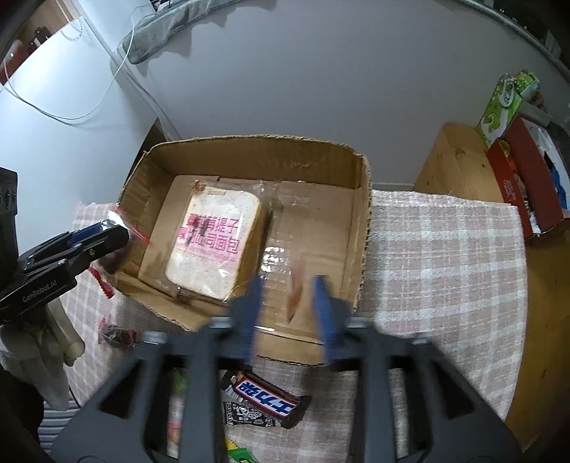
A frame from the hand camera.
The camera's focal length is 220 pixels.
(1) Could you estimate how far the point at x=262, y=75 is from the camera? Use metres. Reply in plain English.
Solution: The depth of the point at x=262, y=75 is 0.482 m.
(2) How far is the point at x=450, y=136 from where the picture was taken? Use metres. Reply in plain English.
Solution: In this image, the depth of the point at x=450, y=136 is roughly 0.501 m.
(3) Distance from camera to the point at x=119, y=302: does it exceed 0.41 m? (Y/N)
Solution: N
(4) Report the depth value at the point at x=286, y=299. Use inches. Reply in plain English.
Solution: From where the picture was taken, the point at x=286, y=299 is about 7.4 in away.
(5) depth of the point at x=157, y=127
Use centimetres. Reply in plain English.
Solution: From the viewpoint of this photo, the point at x=157, y=127 is 64.2 cm away.
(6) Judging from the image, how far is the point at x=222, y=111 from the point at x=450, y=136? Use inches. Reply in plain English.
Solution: Between the point at x=222, y=111 and the point at x=450, y=136, the distance is 28.6 in.
